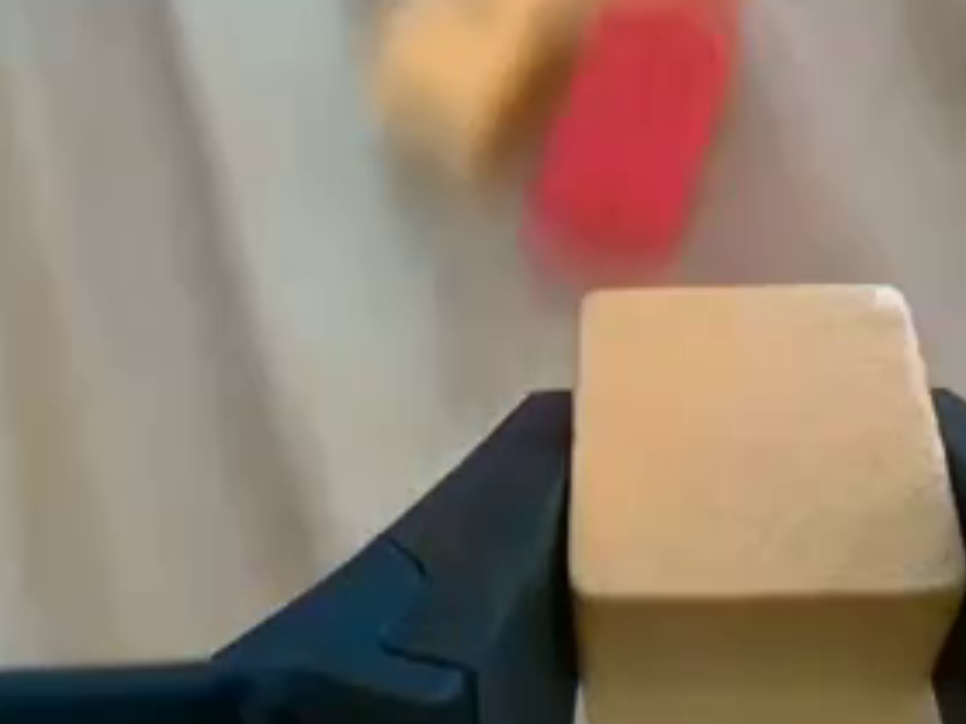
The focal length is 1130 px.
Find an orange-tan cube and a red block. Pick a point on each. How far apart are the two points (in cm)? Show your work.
Orange-tan cube: pixel (770, 552), depth ≈ 8.2 cm
Red block: pixel (645, 91), depth ≈ 22.9 cm
Difference in the image plane ≈ 5.4 cm
Depth difference = 22.9 - 8.2 = 14.7 cm
Total distance = √(difference in the image plane² + depth difference²) = √(5.4² + 14.7²) = 15.7 cm
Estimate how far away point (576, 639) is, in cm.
8.8
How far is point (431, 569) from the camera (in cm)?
7.0
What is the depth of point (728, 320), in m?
0.096
